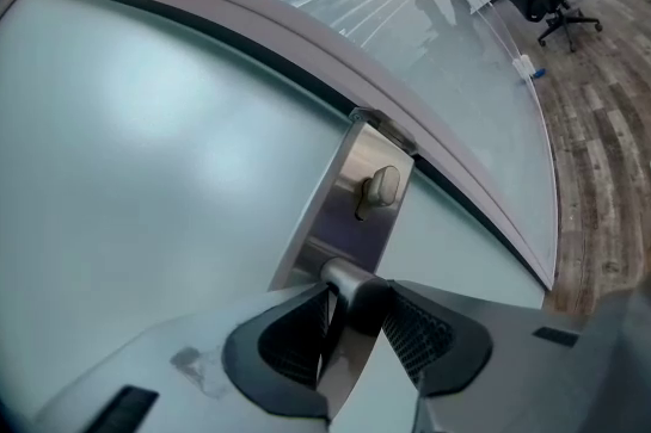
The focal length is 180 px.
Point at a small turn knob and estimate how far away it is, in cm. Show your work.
Location: (380, 185)
Edge pixels: (364, 188), (396, 198)
Span in pixels = √((396 − 364)² + (198 − 188)²) = 34 px
Physical span ≈ 2.3 cm
Distance from the camera = focal length × physical span ÷ span in pixels = 180 × 2.3 ÷ 34 = 12.2 cm
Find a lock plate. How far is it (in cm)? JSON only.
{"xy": [343, 211], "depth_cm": 12.1}
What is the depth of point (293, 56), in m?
0.146
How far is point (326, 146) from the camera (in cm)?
18.8
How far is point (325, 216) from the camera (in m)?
0.119
